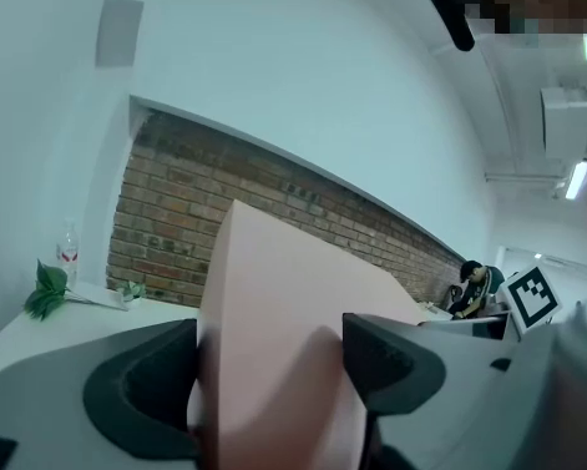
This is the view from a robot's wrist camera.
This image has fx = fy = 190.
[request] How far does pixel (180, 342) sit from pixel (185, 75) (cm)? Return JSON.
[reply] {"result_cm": 80.0}
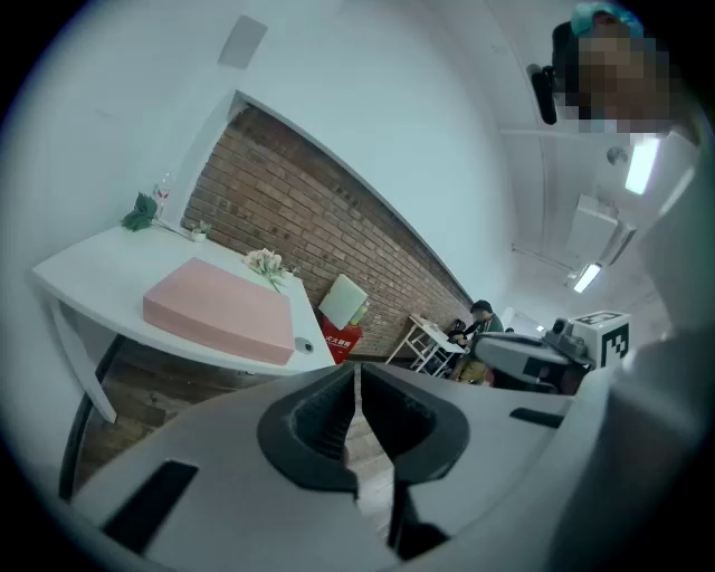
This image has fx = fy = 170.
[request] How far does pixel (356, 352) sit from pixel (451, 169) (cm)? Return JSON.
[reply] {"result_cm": 199.5}
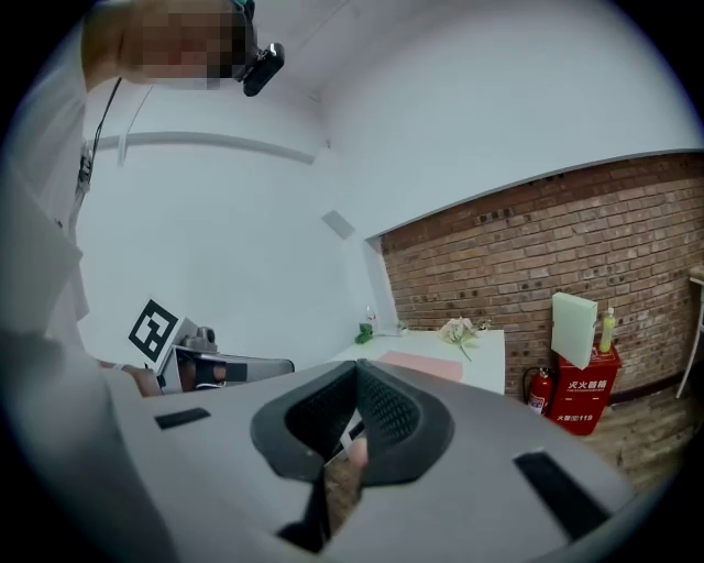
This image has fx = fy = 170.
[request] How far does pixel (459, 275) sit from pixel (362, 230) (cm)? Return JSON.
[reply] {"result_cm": 70.2}
